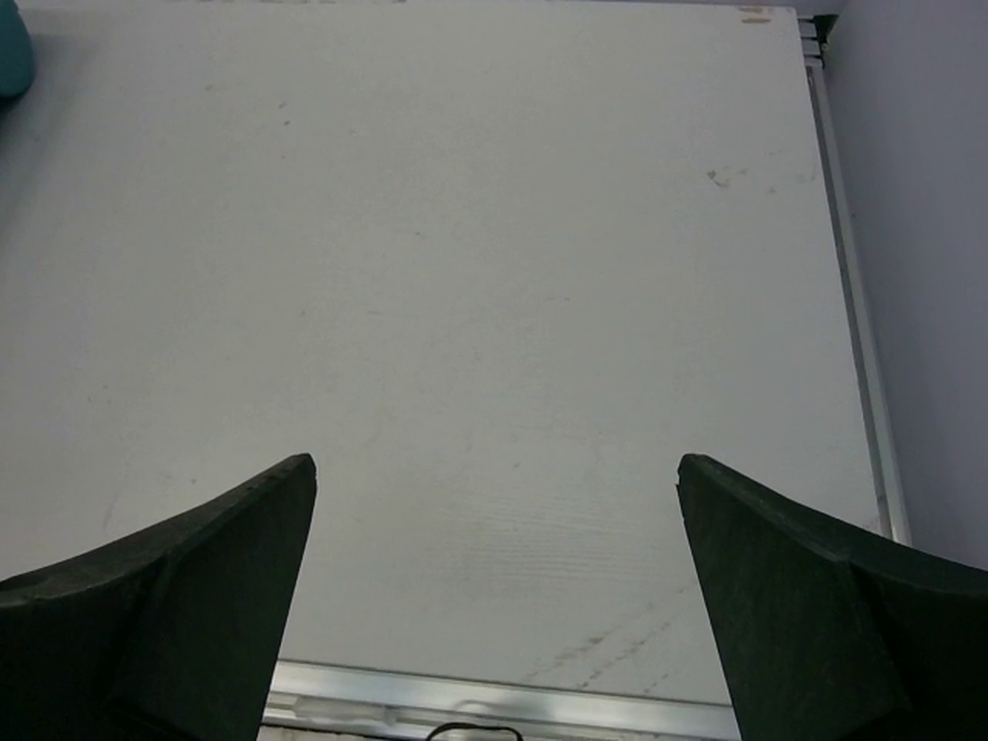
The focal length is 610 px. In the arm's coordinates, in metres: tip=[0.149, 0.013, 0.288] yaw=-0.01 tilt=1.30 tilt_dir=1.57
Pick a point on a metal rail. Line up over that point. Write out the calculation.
Metal rail: pixel (510, 712)
Spot straight below the gripper: (518, 602)
Error right in the image: about -0.007 m
Error up in the image: about -0.067 m
Image right, in the arm's axes = (cos(yaw), sin(yaw)) = (cos(-0.01), sin(-0.01)) = (1.000, -0.010)
Image up, in the arm's axes = (-sin(yaw), cos(yaw)) = (0.010, 1.000)
Move = error right * image right + error up * image up = -0.007 * (1.000, -0.010) + (-0.067) * (0.010, 1.000) = (-0.008, -0.067) m
New position = tip + move = (0.149, 0.013) + (-0.008, -0.067) = (0.141, -0.054) m
Length of the move = sqrt((-0.008)^2 + (-0.067)^2) = 0.067 m
Lined up before the move (within 0.02 m)? 0.067 >= 0.02, so no
